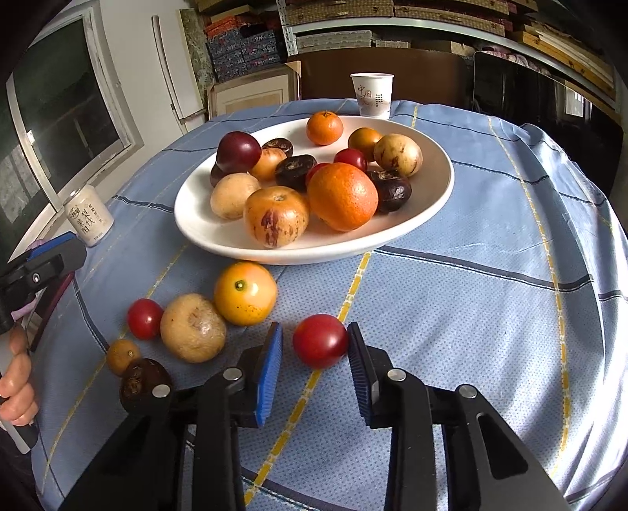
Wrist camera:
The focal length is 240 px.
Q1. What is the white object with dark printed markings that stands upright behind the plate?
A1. It is a disposable cup.

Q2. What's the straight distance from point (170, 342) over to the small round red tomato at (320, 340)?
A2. 86 millimeters.

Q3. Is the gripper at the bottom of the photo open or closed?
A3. The gripper is open.

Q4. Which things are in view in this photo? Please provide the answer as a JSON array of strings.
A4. ["black gripper jaws", "white plate", "assorted fruits and vegetables", "blue tablecloth", "two white printed cups", "window", "shelf", "human hand", "second black gripper device"]

